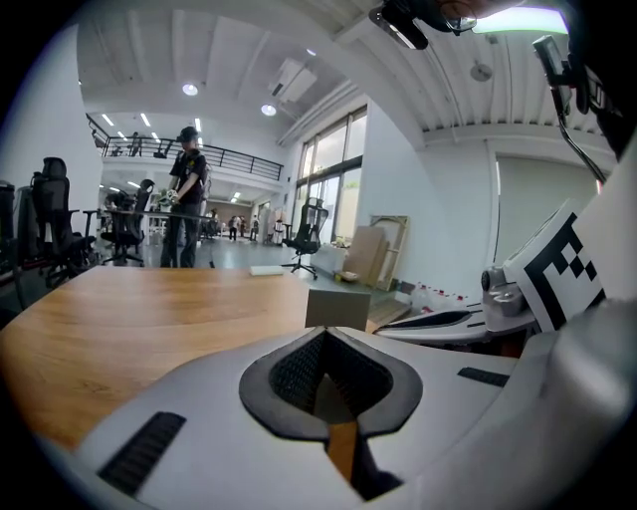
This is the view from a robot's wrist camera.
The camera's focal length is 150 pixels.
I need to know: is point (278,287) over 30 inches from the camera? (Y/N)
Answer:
N.
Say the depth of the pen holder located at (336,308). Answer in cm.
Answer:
About 17.9 centimeters.
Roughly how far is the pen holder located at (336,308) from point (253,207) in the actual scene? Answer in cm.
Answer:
About 669.0 centimeters.
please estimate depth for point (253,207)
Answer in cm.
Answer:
About 588.5 centimeters.
